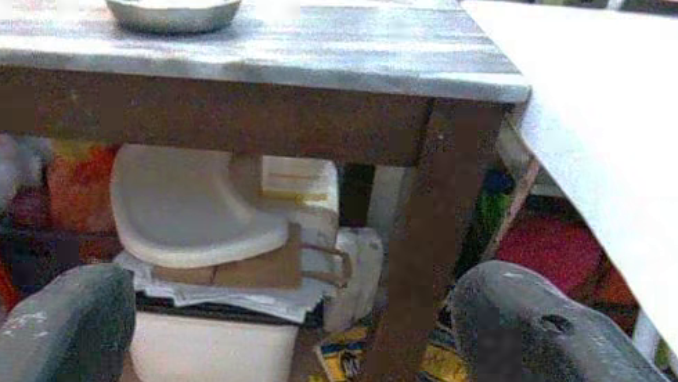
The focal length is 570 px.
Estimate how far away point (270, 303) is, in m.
0.891
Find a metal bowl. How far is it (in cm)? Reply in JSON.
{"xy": [143, 13], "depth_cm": 46.8}
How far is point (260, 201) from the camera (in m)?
1.013
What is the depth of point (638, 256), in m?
0.288
